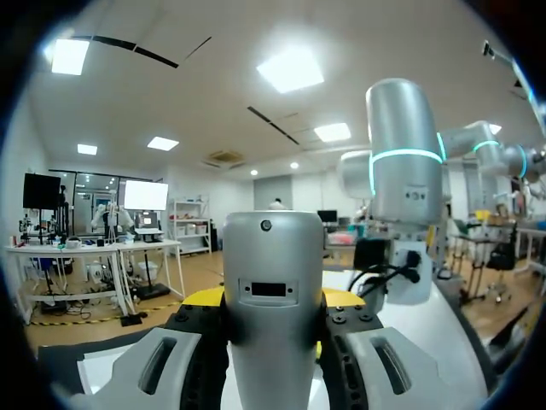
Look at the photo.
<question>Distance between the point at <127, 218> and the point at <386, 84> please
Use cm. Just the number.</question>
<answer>315.2</answer>
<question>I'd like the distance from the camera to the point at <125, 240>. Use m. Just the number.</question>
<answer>1.459</answer>
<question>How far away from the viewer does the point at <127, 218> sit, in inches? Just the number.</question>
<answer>82.7</answer>
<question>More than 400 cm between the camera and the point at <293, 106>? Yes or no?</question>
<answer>no</answer>
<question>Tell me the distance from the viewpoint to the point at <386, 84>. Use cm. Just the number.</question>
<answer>15.3</answer>
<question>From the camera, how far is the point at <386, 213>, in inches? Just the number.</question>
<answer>6.7</answer>
